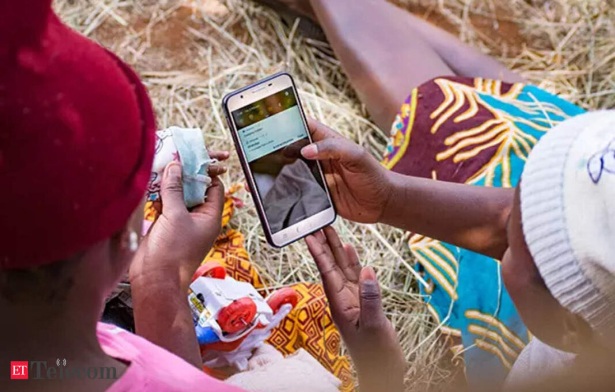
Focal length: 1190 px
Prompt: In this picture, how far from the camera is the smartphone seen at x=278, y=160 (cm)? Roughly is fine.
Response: 106

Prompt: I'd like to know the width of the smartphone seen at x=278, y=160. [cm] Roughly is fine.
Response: 7

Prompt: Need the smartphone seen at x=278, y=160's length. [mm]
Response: 143

